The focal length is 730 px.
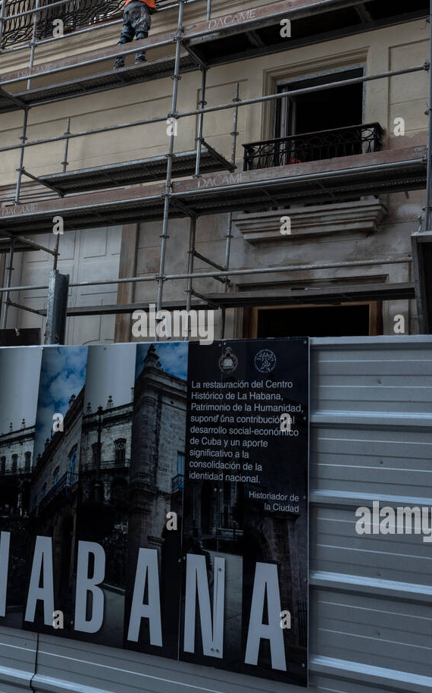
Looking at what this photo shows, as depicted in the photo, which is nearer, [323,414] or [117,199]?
[323,414]

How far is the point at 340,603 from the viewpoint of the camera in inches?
139

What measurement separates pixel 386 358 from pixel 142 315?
247 inches

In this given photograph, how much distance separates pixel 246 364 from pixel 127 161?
255 inches

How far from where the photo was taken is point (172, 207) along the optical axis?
886cm

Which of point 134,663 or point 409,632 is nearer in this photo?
point 409,632

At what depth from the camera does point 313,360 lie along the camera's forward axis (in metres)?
3.83

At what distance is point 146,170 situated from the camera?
32.4 feet

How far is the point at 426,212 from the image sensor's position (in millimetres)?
6447

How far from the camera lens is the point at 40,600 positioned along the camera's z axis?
4.39 metres

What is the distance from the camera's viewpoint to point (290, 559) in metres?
3.67

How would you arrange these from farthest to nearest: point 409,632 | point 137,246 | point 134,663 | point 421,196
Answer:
1. point 137,246
2. point 421,196
3. point 134,663
4. point 409,632

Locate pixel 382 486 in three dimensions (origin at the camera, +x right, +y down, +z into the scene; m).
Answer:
(0.79, 0.67, 3.54)

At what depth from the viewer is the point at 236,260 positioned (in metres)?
9.67

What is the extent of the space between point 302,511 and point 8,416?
2103 millimetres

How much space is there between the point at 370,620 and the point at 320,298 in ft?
17.4

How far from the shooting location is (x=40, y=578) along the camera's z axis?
4417mm

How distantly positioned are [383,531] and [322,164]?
490 centimetres

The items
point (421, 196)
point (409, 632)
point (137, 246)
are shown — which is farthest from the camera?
point (137, 246)

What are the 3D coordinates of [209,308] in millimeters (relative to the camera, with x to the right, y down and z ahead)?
(-86, -483, 9296)

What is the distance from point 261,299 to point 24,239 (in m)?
4.18

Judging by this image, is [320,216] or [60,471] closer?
[60,471]

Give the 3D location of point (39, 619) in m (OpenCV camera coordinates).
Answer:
(-1.07, 1.66, 4.37)
